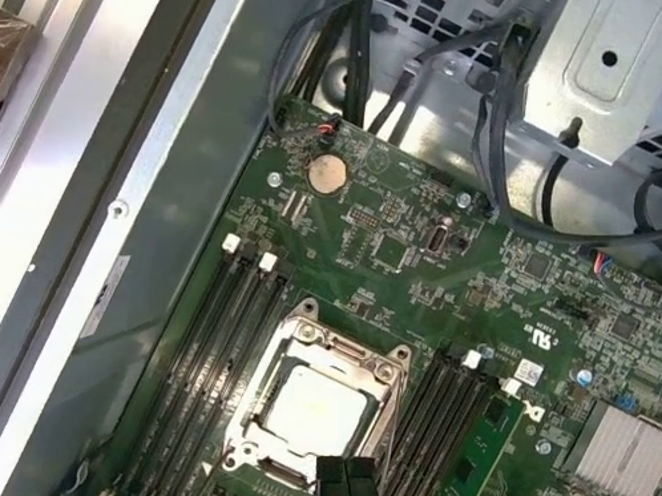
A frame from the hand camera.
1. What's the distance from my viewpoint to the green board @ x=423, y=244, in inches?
Roughly 11.2 in.
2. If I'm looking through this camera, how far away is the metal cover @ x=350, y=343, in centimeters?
About 27.4 cm.
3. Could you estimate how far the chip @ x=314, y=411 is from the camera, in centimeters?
The depth is 27.0 cm.
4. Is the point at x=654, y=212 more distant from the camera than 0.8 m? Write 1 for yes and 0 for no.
0
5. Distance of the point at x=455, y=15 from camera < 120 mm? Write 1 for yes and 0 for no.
0
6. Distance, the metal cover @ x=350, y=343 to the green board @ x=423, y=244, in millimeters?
About 66 mm.
